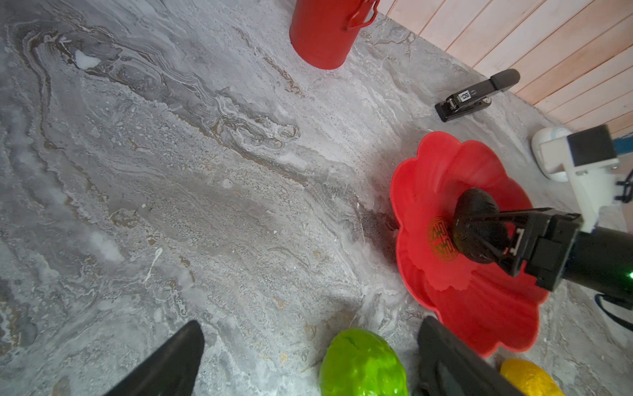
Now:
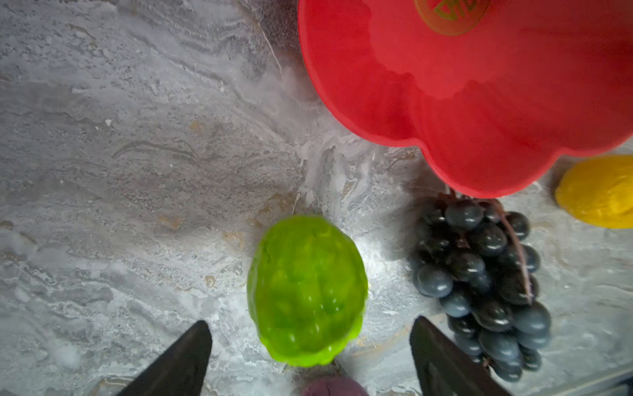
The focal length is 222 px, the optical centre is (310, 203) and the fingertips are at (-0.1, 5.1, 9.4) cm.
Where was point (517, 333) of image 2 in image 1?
out of view
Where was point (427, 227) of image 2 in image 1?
[431, 369]
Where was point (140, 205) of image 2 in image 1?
[267, 283]
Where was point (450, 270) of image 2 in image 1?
out of view
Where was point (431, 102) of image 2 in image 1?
[433, 289]
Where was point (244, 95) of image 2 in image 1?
[344, 247]
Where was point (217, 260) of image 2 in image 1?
[294, 342]
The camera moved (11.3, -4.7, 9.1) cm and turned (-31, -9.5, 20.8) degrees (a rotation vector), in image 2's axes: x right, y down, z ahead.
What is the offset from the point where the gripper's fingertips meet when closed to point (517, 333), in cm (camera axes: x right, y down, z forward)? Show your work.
Match in image 1: out of view, so can't triangulate
Depth ≈ 12.8 cm
Right of the camera ≈ 12.0 cm
Down from the camera ≈ 7.0 cm
Offset = (right, down, depth) - fingertips = (12.0, 7.0, 12.8) - (-0.1, 5.1, 9.4) = (12.1, 1.9, 3.4) cm
Between the fingers? no
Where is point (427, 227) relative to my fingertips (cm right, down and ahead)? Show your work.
Match in image 1: (431, 369)
Lens distortion: small
With the camera's turn undone = (431, 369) rotated by (31, 9.5, -20.8) degrees = (487, 183)
Parallax in x = 487 - 427 = 60 px
Pixels from centre = 487 - 310 = 177 px
Depth = (focal length × move right - pixels from centre × move ahead) / parallax = (222 × 11.3 - 177 × 9.1) / 60 = (2508.6 - 1610.7) / 60 = 897.9 / 60 = 15.0 cm
Right of the camera = (x - centre x) × depth / focal length = (427 - 310) × 15.0 / 222 = 7.9 cm
Down from the camera = (y - centre y) × depth / focal length = (227 - 203) × 15.0 / 222 = 1.6 cm
Offset = (right, down, depth) - fingertips = (7.9, 1.6, 15.0) - (-0.1, 5.1, 9.4) = (8.0, -3.5, 5.6) cm
Between the fingers? no
